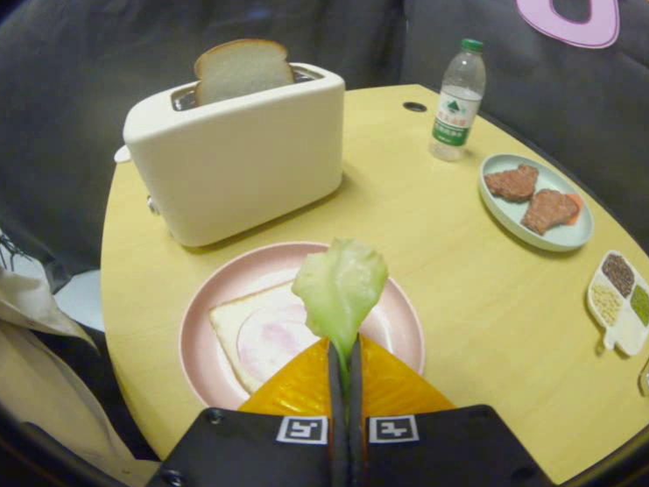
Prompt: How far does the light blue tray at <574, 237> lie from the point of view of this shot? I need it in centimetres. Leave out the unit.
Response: 28.7

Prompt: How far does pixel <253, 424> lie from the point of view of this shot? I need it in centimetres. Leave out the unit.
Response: 6.7

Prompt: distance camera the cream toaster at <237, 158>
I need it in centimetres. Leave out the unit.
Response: 23.4

